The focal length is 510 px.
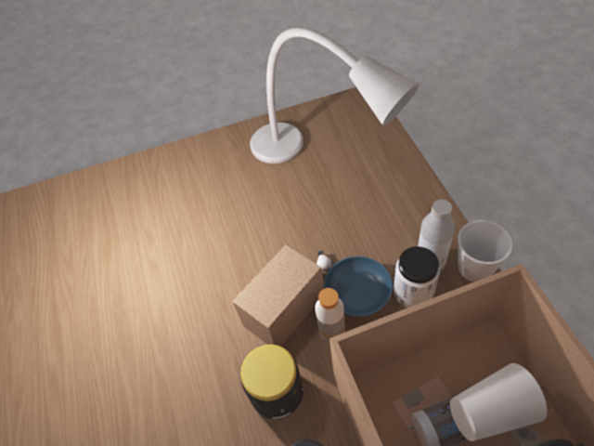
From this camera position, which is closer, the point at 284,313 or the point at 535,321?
the point at 535,321

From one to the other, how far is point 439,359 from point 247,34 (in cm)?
220.3

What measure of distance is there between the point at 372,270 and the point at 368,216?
5.23 inches

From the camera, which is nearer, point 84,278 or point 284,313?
point 284,313

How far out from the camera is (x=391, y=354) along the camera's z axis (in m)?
0.803

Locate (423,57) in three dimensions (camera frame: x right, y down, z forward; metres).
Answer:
(0.596, -0.778, 2.376)

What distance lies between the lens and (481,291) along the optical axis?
28.81 inches

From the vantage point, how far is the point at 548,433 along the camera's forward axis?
0.745 meters

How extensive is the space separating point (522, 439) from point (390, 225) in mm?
437

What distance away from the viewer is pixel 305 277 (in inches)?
32.92

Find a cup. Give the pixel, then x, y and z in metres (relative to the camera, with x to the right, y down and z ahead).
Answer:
(499, 403), at (0.262, 0.233, 0.649)

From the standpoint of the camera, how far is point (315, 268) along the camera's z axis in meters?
0.845

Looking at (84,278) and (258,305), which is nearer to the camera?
(258,305)

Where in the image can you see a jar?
[416, 276]

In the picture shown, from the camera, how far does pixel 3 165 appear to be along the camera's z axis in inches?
87.54

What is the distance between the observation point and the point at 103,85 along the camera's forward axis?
2489 millimetres

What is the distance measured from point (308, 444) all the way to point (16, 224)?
80.1 centimetres

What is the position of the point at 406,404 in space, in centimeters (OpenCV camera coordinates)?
(17.2, 28.3, 79.0)

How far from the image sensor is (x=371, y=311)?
871 millimetres
